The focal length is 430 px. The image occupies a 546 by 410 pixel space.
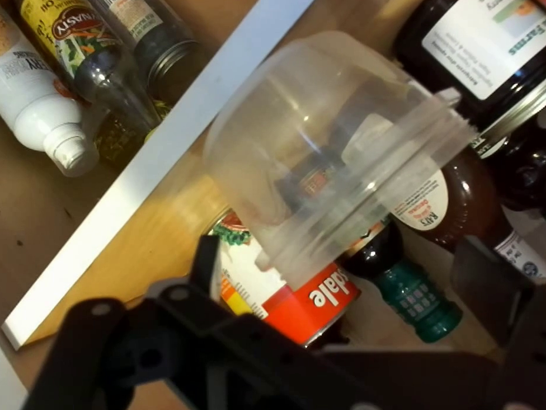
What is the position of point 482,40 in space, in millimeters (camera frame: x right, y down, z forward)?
(117, -92, 246)

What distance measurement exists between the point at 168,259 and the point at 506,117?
24.0 cm

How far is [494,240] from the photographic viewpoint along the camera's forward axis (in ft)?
1.036

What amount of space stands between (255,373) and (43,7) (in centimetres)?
42.0

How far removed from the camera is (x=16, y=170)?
1.155 ft

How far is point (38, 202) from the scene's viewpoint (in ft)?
1.134

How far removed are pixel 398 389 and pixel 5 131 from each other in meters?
0.404

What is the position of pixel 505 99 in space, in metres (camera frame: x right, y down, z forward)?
(0.129, -0.059, 0.246)

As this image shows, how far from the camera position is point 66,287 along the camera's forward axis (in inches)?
8.96

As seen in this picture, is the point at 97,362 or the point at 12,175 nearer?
the point at 97,362

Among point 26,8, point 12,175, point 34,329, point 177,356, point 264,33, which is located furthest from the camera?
point 26,8

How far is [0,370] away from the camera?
227 mm

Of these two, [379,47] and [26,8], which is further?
[26,8]

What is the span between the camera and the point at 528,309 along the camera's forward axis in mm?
106

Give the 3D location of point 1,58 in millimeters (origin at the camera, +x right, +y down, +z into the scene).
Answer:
(-220, -119, 340)

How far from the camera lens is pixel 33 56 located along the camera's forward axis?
1.159 ft

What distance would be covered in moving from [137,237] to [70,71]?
0.727ft

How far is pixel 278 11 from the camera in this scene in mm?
173

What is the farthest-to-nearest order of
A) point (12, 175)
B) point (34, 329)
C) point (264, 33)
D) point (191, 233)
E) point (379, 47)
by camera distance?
point (12, 175) > point (191, 233) > point (379, 47) > point (34, 329) > point (264, 33)

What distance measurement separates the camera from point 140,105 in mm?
379

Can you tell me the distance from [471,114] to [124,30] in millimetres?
342

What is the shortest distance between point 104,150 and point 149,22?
0.451 ft

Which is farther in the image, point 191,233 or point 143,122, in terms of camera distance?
point 143,122
